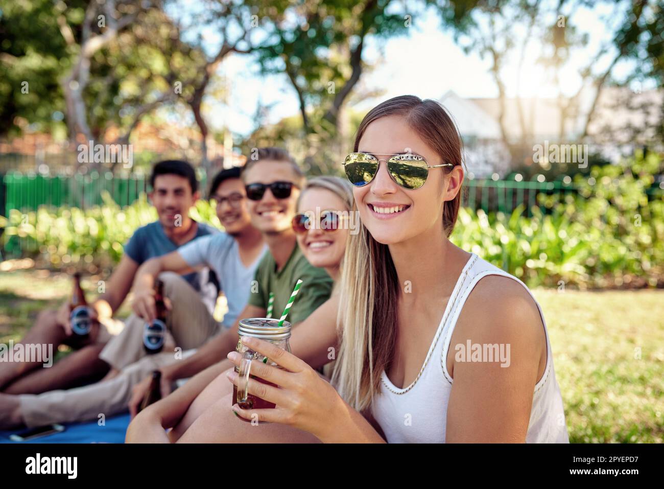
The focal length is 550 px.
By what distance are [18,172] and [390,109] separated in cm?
1629

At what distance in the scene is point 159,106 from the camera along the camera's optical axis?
17.5 metres

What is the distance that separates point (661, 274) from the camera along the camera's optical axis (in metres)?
9.12

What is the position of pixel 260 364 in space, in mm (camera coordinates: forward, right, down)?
(1614, -210, 350)

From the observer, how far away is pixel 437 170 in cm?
196

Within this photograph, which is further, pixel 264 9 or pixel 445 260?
pixel 264 9

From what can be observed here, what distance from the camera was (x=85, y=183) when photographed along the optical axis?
43.9 feet

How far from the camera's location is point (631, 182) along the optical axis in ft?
30.7

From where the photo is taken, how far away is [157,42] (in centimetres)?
1636

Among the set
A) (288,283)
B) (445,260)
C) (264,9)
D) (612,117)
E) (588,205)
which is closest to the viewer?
(445,260)

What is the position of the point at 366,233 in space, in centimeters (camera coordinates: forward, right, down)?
(223, 14, -5)

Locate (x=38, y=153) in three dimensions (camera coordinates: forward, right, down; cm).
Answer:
(2244, -1196, -370)

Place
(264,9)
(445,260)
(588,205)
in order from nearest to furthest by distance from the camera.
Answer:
(445,260) < (588,205) < (264,9)

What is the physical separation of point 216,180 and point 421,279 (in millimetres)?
2907

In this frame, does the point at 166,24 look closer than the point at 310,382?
No

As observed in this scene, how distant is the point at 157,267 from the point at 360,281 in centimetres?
254

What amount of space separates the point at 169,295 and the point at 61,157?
72.1 feet

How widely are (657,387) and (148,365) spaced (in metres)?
4.19

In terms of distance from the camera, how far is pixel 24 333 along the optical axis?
6480 millimetres

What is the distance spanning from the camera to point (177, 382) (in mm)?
3391

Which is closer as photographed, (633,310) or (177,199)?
(177,199)

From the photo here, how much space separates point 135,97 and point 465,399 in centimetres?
2296

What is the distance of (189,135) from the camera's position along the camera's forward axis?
2177cm
